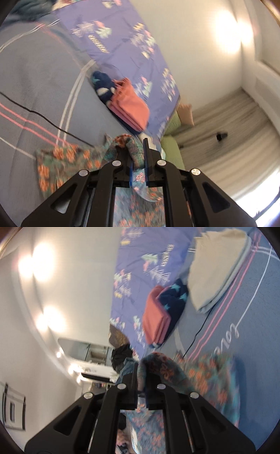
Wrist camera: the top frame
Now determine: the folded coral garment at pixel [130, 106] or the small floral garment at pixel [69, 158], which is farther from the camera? folded coral garment
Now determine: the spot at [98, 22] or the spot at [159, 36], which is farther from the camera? spot at [159, 36]
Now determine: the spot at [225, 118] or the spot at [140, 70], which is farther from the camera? spot at [225, 118]
